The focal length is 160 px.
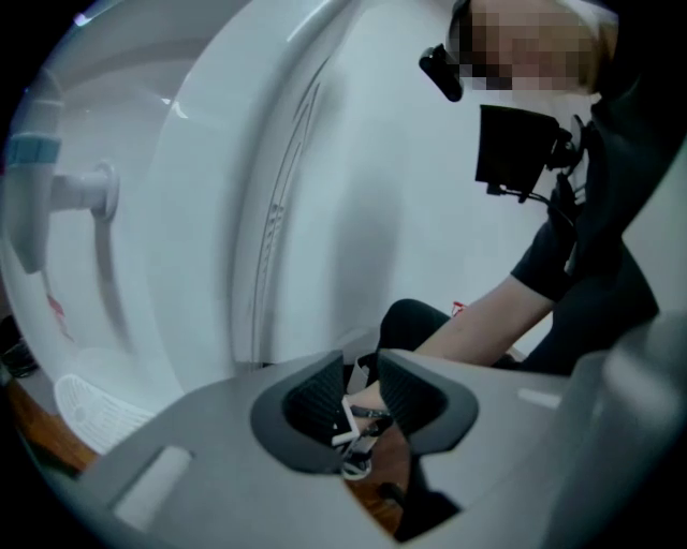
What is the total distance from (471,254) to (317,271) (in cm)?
67.5

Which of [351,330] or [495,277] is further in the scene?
[495,277]

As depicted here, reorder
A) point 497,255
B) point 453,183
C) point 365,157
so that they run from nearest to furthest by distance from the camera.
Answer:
point 365,157, point 453,183, point 497,255

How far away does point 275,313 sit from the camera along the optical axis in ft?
1.602

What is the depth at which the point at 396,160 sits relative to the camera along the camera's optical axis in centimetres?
42.4

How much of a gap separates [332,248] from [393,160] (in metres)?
0.328

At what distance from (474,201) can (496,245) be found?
0.311m

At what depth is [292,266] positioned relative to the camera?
45.5 centimetres

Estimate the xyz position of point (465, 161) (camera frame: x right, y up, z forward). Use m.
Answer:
(0.456, 0.437, 0.478)

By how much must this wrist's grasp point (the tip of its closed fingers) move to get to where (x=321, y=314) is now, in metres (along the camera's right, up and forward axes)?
(-0.101, -0.091, 0.421)

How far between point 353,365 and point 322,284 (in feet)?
1.302

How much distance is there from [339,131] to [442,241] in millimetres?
512

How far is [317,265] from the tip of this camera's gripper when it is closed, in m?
0.384

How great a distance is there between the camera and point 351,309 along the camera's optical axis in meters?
0.554

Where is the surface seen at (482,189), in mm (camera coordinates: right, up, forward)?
(579, 362, 537)

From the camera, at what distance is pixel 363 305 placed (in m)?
0.561

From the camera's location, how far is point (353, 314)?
1.848 ft

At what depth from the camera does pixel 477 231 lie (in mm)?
596

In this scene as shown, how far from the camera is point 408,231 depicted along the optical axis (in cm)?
51.3

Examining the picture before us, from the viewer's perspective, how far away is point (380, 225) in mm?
482

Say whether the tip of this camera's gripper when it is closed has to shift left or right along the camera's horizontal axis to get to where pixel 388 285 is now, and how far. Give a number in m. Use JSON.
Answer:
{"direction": "right", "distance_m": 0.130}

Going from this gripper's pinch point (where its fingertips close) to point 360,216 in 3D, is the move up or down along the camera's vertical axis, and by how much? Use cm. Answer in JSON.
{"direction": "up", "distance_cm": 21.7}

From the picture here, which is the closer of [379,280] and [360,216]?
[360,216]

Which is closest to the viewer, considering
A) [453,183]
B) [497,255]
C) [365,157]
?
[365,157]

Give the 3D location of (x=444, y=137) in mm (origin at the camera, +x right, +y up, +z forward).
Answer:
(345, 486, 429)

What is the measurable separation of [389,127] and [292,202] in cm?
37.0

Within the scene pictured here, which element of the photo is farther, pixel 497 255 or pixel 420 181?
pixel 497 255
